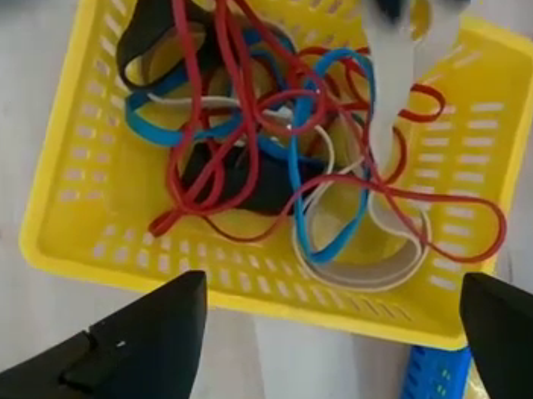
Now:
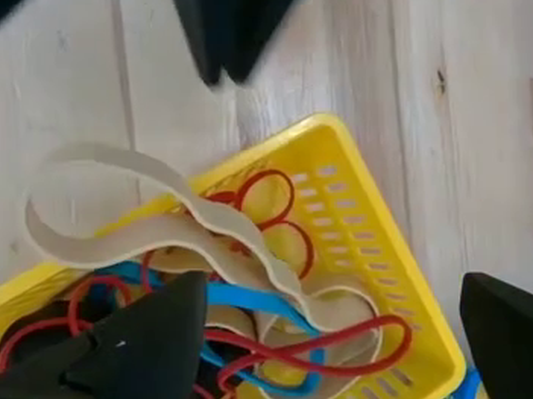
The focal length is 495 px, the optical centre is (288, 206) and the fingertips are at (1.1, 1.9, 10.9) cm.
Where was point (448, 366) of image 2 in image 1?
[451, 326]
